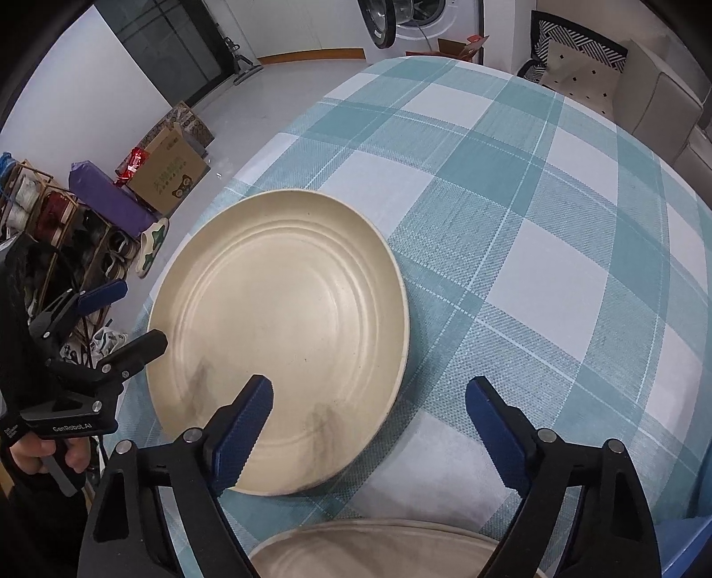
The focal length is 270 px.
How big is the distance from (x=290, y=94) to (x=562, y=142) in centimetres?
150.1

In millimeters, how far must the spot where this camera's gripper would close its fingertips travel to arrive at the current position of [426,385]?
35

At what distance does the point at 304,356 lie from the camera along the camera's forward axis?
158 millimetres

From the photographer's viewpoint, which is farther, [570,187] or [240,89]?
[240,89]

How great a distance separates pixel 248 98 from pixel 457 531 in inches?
79.02

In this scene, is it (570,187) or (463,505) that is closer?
(463,505)

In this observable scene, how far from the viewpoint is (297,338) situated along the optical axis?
0.534 ft

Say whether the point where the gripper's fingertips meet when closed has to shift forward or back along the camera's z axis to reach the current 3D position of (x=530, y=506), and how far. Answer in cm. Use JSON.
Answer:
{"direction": "back", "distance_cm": 8.7}

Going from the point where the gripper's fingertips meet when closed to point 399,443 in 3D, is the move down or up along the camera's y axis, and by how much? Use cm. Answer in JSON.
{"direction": "down", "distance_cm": 3.9}

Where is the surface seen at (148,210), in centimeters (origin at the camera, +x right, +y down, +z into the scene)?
(-98.1, -43.4, 86.2)

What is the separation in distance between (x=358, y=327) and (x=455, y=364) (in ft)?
0.193

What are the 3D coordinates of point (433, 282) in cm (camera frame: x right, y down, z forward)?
(3.9, -1.5, 16.1)

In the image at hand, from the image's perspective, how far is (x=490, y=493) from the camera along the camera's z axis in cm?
11.7

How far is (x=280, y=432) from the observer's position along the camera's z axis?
0.145 meters

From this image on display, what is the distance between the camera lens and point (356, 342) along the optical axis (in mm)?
151

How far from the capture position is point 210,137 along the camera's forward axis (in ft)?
3.519

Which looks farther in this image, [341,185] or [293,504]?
[341,185]

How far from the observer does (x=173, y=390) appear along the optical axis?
0.531 feet

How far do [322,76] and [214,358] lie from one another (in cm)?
164.9

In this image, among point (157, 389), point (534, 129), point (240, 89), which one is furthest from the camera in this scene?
point (240, 89)

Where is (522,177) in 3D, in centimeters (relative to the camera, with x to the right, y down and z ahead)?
(12.0, -10.3, 17.2)

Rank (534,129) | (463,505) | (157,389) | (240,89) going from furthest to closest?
(240,89)
(534,129)
(157,389)
(463,505)

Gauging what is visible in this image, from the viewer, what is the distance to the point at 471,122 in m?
0.200

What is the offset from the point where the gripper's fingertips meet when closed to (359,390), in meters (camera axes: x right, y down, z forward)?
(-0.006, 0.007, 0.011)

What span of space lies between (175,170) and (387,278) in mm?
1234

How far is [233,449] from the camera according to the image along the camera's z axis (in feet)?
0.230

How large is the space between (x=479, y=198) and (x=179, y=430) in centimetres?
27.0
